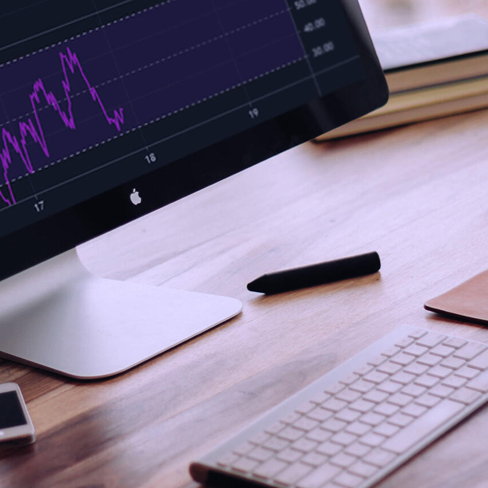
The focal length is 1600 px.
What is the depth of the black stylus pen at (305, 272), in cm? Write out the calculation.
Opposite edges: (247, 289), (380, 261)
Real size parallel to the image plane: about 13.3 cm
Apparent size = sqrt((380 - 247)^2 + (289 - 261)^2) = 136 px
Depth = focal length * real size / apparent size = 1600 * 13.3 / 136 = 156.5 cm
